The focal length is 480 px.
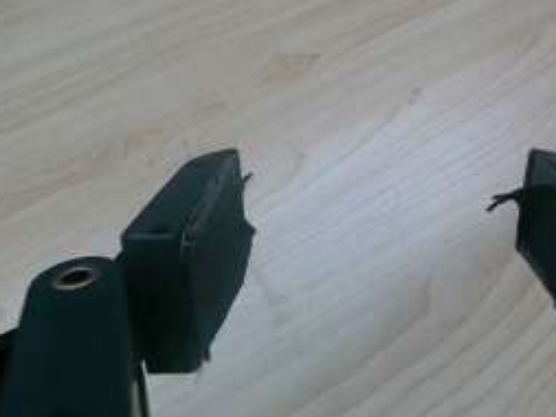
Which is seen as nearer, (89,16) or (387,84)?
(387,84)

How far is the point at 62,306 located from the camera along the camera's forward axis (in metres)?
0.071

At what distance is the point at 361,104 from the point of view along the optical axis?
278mm

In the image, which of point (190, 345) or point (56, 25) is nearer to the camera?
point (190, 345)

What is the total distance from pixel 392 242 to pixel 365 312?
0.038 meters

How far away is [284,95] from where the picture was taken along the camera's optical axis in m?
0.288

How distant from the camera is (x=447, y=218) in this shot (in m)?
0.236

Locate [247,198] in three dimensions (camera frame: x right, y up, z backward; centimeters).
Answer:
(-1.5, 0.5, -25.8)

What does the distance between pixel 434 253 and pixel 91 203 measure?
181mm

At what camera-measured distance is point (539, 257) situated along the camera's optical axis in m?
0.093

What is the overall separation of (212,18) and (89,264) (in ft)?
0.936

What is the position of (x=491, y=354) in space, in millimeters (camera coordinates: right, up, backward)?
(95, -65, -202)

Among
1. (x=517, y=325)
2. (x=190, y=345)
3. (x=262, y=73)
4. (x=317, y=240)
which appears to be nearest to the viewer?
(x=190, y=345)

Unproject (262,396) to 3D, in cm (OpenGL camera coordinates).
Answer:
(-0.6, -8.1, -21.0)

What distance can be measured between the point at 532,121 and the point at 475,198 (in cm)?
6.5

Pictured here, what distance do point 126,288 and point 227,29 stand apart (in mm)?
278

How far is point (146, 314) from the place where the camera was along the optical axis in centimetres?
8.2

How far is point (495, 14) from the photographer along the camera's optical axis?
29.9 cm

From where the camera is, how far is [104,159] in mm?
283

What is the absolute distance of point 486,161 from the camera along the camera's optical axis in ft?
0.814

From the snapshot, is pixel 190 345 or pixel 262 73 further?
pixel 262 73

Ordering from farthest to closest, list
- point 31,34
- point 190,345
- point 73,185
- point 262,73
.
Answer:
point 31,34 > point 262,73 > point 73,185 > point 190,345

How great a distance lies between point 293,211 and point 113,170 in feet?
0.344
